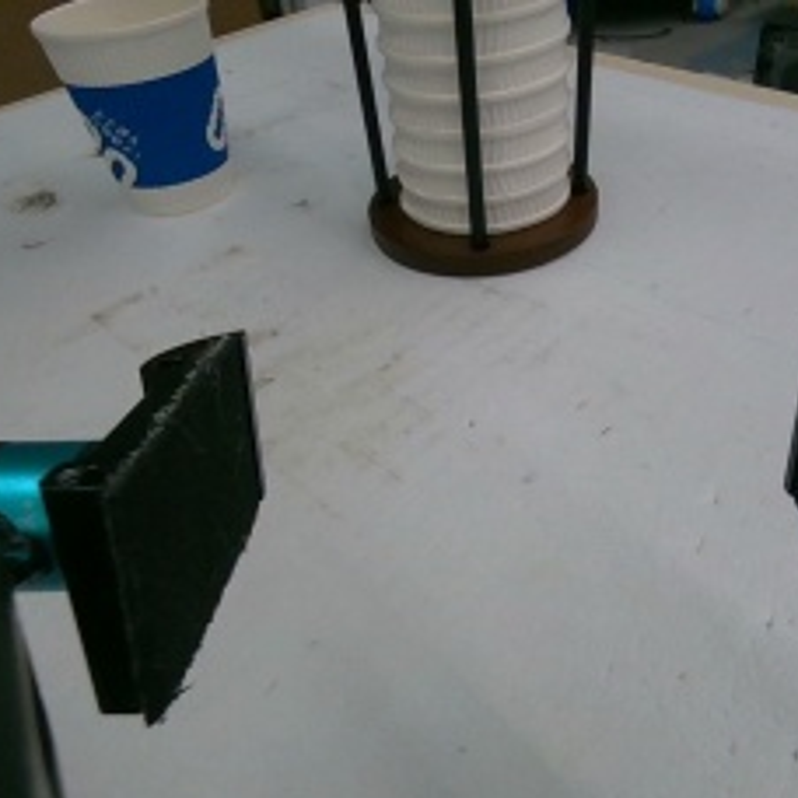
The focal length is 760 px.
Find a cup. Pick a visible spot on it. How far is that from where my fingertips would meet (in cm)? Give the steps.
Where the fingertips would meet: at (525, 463), depth ≈ 11.2 cm
Cup: at (127, 47), depth ≈ 33.3 cm
Ahead = object depth − fingertip depth = 33.3 − 11.2 = 22.1 cm
Right of the fingertips ≈ -15.7 cm
Down from the fingertips ≈ -17.0 cm
Total distance = √(ahead² + right² + down²) = √(22.1² + (-15.7)² + (-17.0)²) = 32.0 cm
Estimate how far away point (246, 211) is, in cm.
38.9
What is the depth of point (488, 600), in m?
0.205
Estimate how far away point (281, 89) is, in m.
0.527
